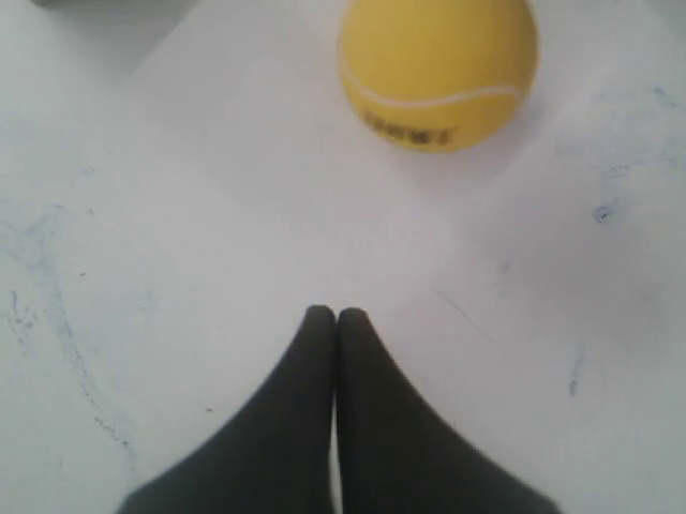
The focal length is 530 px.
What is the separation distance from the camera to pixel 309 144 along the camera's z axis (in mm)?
196

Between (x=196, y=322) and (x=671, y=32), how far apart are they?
222mm

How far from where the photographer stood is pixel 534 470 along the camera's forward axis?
0.22 metres

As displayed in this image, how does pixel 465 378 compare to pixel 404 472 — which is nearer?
pixel 404 472

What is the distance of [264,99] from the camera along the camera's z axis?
0.633 ft

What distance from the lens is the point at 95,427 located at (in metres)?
0.19

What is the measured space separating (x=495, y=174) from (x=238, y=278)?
10.8 centimetres

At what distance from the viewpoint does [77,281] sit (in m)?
0.18

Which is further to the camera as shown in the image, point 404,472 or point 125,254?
point 125,254

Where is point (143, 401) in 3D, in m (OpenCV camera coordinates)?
(-0.071, 0.059, 0.191)

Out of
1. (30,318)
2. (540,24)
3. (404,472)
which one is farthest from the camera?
(540,24)

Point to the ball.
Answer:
(437, 66)

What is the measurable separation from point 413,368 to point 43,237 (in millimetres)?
142

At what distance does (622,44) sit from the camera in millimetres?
215

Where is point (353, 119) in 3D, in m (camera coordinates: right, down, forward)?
(0.004, -0.044, 0.199)

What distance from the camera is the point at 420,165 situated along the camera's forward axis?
204mm

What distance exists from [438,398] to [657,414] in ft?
0.32

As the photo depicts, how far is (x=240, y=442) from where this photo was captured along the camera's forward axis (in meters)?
0.07
